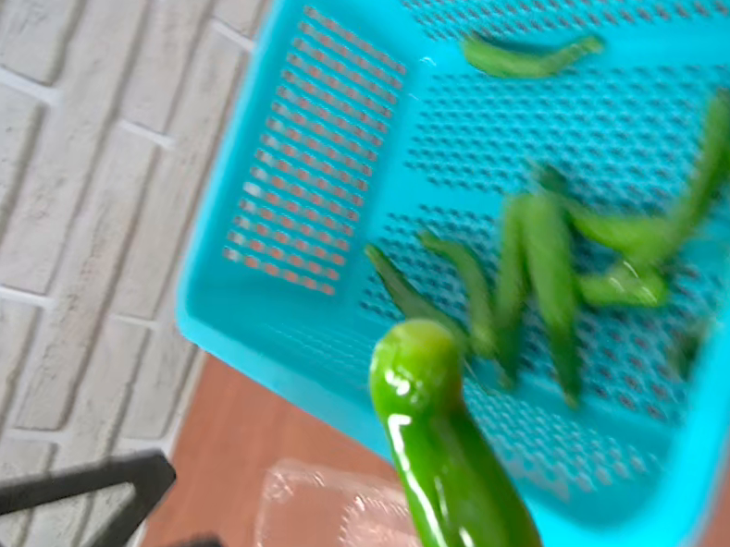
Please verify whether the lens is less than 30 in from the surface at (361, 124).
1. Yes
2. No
1
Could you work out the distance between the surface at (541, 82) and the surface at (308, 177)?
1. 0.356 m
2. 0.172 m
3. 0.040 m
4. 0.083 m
2
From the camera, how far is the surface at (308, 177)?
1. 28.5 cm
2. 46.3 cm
2
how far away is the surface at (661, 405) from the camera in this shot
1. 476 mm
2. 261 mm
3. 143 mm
2
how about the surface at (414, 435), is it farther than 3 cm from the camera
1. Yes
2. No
1
